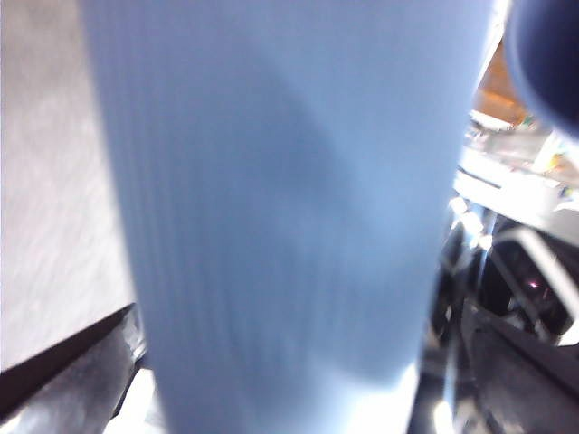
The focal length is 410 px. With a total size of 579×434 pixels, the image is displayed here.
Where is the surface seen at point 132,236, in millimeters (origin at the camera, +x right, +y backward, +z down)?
(-40, -99, 5)

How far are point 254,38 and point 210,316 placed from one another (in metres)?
0.058

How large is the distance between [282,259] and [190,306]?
2.5cm

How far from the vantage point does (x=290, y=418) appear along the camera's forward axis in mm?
97

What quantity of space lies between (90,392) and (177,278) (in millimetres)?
30

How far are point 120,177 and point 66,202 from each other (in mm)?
170

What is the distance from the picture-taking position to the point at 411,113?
0.273 ft

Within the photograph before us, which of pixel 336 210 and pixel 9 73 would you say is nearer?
pixel 336 210

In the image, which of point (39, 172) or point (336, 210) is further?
point (39, 172)

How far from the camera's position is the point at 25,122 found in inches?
7.19

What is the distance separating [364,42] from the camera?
77mm

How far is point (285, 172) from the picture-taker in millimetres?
81

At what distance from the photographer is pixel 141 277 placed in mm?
99

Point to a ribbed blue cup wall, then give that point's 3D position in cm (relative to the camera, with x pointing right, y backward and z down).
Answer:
(280, 199), at (-0.4, -8.3, -0.3)

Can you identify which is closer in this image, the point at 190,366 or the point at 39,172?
the point at 190,366

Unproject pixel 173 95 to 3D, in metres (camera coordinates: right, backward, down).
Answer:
(-0.026, -0.084, -0.025)

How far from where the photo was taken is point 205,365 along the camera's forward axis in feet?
0.311

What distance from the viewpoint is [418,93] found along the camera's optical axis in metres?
0.082
